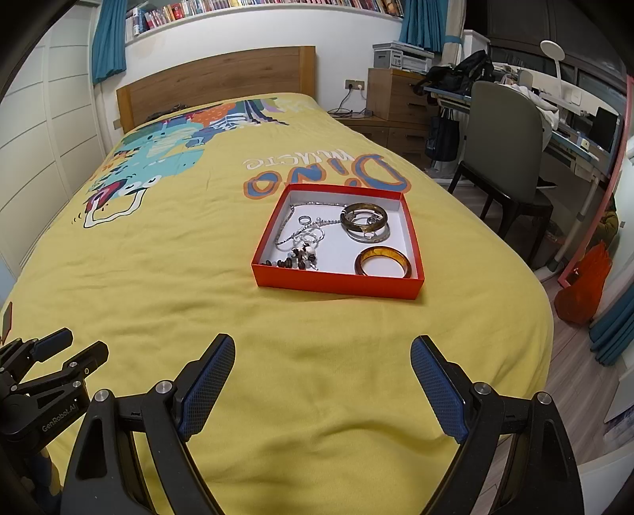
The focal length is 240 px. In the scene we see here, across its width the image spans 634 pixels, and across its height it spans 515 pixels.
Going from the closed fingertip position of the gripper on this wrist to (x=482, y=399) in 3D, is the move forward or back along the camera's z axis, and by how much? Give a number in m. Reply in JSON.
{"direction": "back", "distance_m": 0.069}

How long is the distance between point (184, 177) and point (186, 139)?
1.874 feet

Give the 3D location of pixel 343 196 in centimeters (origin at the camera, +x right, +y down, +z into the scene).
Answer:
(3.7, -12.9, 41.4)

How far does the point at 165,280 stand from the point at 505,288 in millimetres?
496

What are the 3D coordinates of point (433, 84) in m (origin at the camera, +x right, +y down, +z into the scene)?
(0.720, -1.207, 1.124)

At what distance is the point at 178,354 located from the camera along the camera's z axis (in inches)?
8.79

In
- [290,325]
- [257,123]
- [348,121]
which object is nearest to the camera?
[290,325]

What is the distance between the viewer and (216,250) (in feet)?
1.106

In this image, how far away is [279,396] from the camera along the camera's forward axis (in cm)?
19.4

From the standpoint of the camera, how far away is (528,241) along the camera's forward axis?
1.143 meters

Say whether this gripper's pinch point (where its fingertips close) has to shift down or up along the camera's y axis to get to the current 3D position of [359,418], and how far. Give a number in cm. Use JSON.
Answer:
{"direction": "down", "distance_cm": 8.1}

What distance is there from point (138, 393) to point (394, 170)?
0.644 metres

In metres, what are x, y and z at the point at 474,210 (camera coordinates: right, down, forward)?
(1.046, -0.417, 1.418)

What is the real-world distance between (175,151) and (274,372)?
37.76 inches

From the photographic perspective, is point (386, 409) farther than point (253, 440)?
Yes

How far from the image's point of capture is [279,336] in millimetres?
240

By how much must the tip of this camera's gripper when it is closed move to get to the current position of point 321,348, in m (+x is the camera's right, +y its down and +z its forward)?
(-0.002, 0.040, 0.102)

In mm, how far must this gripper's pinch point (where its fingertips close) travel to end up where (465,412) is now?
84

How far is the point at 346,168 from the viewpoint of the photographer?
0.533 meters

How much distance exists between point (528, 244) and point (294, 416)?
1.648 m

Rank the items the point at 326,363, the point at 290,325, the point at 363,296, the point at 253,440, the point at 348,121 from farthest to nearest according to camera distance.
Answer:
the point at 348,121 > the point at 363,296 > the point at 290,325 > the point at 326,363 > the point at 253,440

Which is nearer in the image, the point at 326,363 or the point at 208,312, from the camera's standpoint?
the point at 326,363

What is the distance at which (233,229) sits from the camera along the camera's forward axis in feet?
1.223

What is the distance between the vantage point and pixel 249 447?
0.138 m

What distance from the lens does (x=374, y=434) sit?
16.2 centimetres

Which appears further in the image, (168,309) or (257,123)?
(257,123)

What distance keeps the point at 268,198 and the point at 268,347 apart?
0.301 metres
